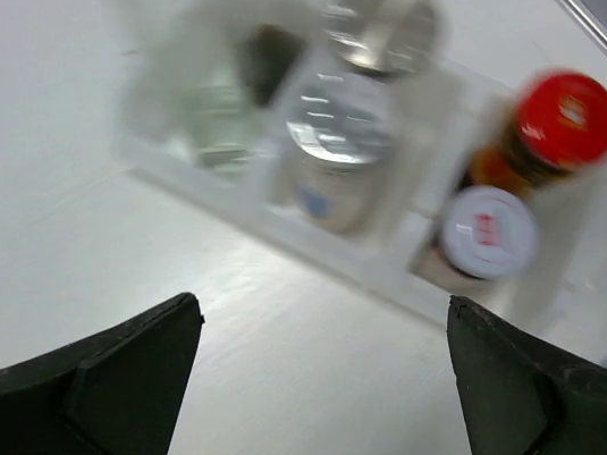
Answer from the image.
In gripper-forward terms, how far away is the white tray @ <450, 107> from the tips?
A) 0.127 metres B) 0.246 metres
B)
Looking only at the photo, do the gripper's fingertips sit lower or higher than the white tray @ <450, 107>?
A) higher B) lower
B)
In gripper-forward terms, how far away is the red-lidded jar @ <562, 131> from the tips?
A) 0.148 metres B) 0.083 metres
A)
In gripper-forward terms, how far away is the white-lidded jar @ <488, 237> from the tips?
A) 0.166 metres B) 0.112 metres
B)
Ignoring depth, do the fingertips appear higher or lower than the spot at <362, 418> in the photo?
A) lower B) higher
B)
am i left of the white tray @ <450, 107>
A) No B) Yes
B)
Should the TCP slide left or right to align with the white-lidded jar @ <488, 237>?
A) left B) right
B)
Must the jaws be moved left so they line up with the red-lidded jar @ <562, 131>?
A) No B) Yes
A)
